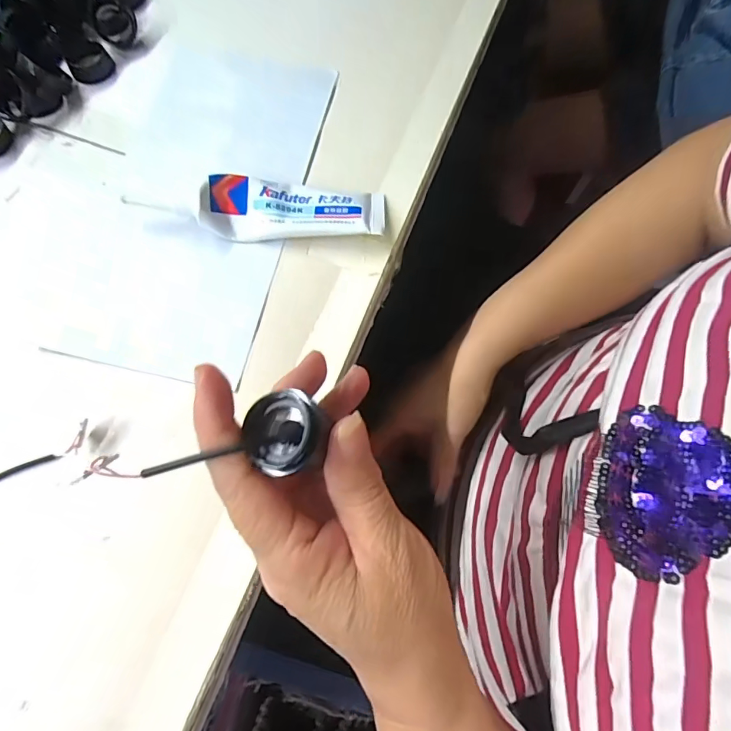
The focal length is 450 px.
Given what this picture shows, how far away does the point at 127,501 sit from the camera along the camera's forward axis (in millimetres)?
226

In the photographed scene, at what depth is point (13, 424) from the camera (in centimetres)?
23.7

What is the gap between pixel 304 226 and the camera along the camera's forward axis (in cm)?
26.5

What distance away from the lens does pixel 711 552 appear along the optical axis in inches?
6.73

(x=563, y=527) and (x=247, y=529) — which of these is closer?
(x=247, y=529)

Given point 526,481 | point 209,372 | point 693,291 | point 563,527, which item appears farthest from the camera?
point 526,481

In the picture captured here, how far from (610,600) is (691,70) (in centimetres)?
70.3

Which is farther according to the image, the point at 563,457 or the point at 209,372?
the point at 563,457

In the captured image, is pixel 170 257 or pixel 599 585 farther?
pixel 170 257

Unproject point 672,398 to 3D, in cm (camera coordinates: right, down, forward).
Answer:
(13.8, 1.5, 20.5)

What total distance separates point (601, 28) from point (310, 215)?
0.701m

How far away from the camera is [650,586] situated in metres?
0.177

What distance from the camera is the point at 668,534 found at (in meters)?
0.183

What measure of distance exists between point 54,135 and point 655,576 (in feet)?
1.349

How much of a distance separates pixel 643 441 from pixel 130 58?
1.314 ft

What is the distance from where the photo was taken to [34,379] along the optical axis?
0.806ft

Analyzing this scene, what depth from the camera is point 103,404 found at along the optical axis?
240 millimetres

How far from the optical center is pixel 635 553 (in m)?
0.185

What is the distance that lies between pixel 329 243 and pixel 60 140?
0.633ft

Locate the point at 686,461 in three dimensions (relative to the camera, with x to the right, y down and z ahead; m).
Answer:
(0.136, 0.041, 0.192)

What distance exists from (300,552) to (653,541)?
5.61 inches

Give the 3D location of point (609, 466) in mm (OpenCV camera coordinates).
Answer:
(110, 46, 206)

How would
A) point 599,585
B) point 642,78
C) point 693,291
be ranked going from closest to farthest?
point 599,585
point 693,291
point 642,78
